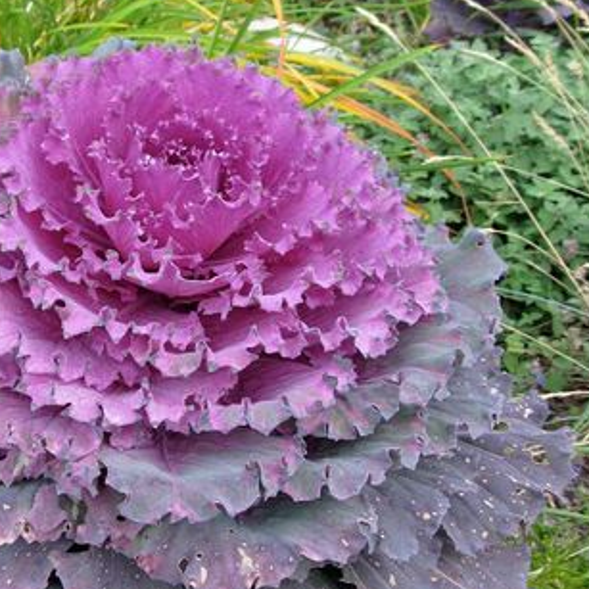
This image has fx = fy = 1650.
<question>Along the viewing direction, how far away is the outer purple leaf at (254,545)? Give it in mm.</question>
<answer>The depth is 736 mm.</answer>
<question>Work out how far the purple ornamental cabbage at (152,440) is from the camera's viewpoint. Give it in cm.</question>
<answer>Maybe 76.5 cm.</answer>
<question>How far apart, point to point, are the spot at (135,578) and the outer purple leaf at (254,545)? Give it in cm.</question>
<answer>They're about 6.0 cm apart.</answer>
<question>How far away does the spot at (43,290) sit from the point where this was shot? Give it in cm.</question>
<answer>76.2 cm or so.</answer>
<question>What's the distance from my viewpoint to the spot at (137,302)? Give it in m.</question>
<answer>Looks like 0.788 m.</answer>
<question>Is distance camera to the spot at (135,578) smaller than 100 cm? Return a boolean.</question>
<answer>True</answer>
